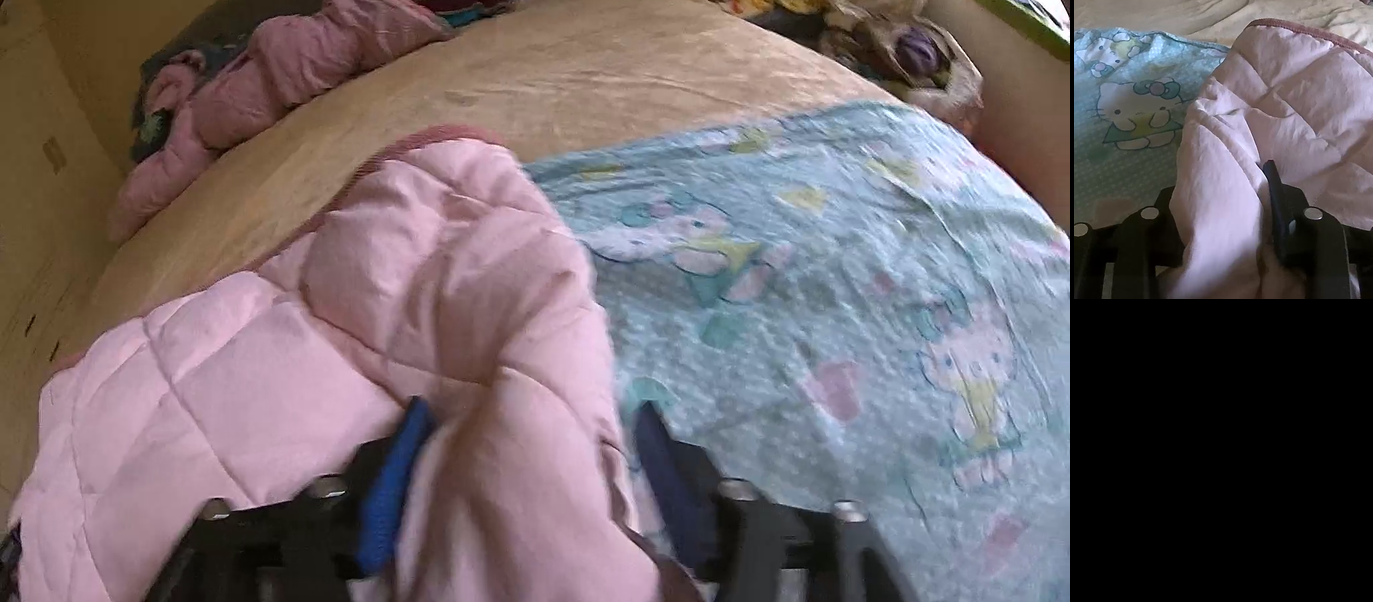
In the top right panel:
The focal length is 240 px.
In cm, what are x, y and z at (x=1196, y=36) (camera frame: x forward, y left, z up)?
(35.3, 4.5, 18.3)

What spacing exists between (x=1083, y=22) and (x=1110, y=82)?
0.949ft

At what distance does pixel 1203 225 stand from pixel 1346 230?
5.1 cm

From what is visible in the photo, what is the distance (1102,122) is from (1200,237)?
0.19 meters

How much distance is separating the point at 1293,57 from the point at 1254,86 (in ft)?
0.13

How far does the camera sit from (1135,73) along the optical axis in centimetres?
27.1

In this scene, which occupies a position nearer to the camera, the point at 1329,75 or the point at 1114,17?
the point at 1329,75

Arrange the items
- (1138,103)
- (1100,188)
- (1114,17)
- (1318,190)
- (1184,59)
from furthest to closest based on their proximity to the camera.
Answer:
(1114,17), (1184,59), (1138,103), (1100,188), (1318,190)

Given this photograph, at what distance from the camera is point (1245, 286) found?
0.249 ft

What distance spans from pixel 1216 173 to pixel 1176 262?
0.120 ft

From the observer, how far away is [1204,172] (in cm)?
8.9

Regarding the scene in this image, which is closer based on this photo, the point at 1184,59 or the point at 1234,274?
the point at 1234,274

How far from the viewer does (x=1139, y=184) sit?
7.19 inches

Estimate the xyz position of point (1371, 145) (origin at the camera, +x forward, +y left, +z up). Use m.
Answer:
(0.128, -0.092, -0.001)

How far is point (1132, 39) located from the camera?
31.5 centimetres

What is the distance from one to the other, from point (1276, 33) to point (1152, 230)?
0.16 metres

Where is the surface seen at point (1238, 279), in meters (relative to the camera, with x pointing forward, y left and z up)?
(0.076, -0.005, -0.047)

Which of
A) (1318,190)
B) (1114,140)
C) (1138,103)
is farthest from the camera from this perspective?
(1138,103)

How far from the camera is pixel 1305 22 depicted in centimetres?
46.5

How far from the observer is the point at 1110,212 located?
16.5 centimetres

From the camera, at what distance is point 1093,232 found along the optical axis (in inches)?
2.75

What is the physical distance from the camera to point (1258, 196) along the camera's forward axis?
9.4 cm

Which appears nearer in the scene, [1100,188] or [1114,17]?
[1100,188]
